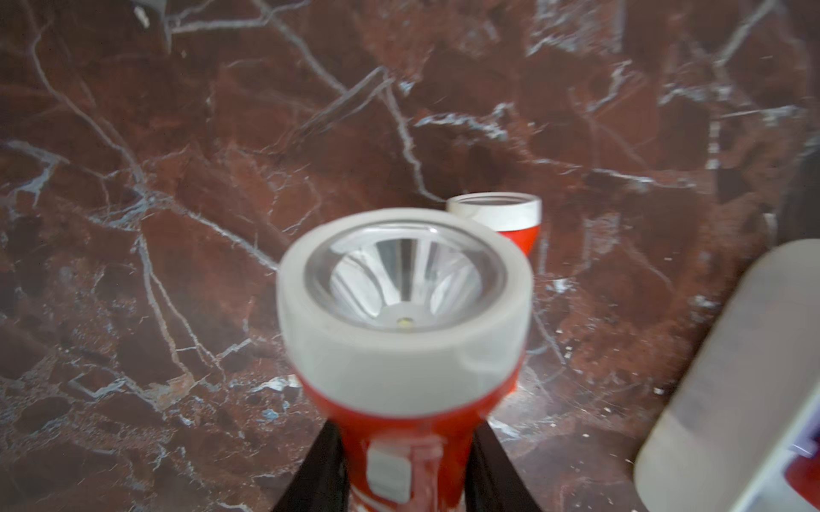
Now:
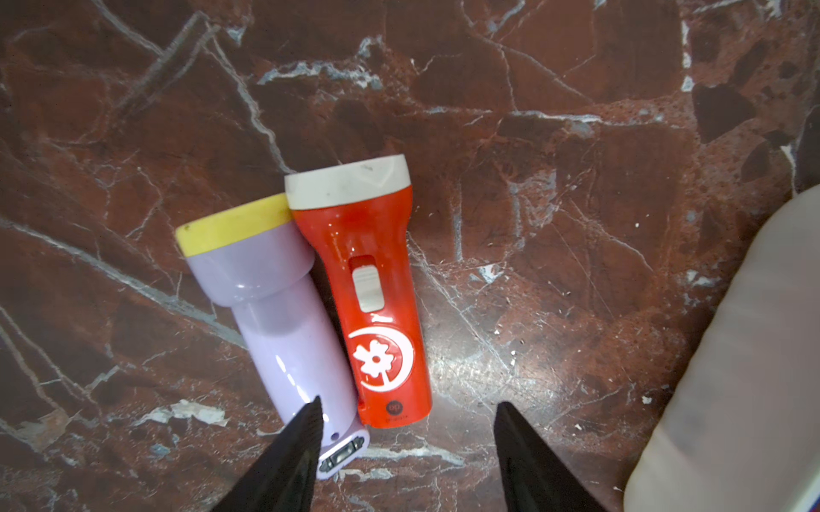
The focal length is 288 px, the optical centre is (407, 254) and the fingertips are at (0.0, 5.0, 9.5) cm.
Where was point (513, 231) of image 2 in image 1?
[583, 255]
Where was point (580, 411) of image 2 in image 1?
[610, 397]
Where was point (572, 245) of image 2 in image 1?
[622, 269]
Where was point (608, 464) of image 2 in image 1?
[625, 440]
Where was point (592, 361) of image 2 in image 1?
[624, 358]
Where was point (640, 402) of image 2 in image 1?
[653, 392]
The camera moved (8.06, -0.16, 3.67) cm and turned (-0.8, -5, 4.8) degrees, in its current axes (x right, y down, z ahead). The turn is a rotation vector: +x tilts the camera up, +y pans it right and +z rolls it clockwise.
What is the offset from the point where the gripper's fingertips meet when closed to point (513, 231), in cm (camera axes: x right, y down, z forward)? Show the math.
In image 1: (583, 255)
Lens distortion: small
With the camera's turn undone = (583, 255) rotated by (0.8, 5, -4.8) degrees = (619, 234)
Shift in x = 619 - 513 = 106 px
Pixels from centre = 619 - 407 = 212 px
Depth = (focal length * move right - pixels from centre * move ahead) / shift = (288 * 8.06 - 212 * 3.67) / 106 = (2321.28 - 778.04) / 106 = 1543.24 / 106 = 14.6 cm
Right of the camera = (x - centre x) * depth / focal length = (513 - 407) * 14.6 / 288 = 5.4 cm
Down from the camera = (y - centre y) * depth / focal length = (231 - 254) * 14.6 / 288 = -1.2 cm
From the fingertips = (right, down, depth) - fingertips = (5.4, -1.2, 14.6) - (0.0, 5.0, 9.5) = (5.4, -6.2, 5.1) cm
Would closing now pinch that exact spot? no
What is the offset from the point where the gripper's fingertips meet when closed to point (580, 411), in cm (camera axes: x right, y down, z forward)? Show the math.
In image 1: (610, 397)
Lens distortion: small
With the camera's turn undone = (610, 397) rotated by (0.8, 5, -4.8) degrees = (661, 382)
Shift in x = 661 - 580 = 81 px
Pixels from centre = 661 - 407 = 254 px
Depth = (focal length * move right - pixels from centre * move ahead) / shift = (288 * 8.06 - 254 * 3.67) / 81 = (2321.28 - 932.18) / 81 = 1389.1 / 81 = 17.1 cm
Right of the camera: about 10.3 cm
Down from the camera: about 8.7 cm
From the fingertips = (right, down, depth) - fingertips = (10.3, 8.7, 17.1) - (0.0, 5.0, 9.5) = (10.3, 3.7, 7.6) cm
Would closing now pinch that exact spot? no
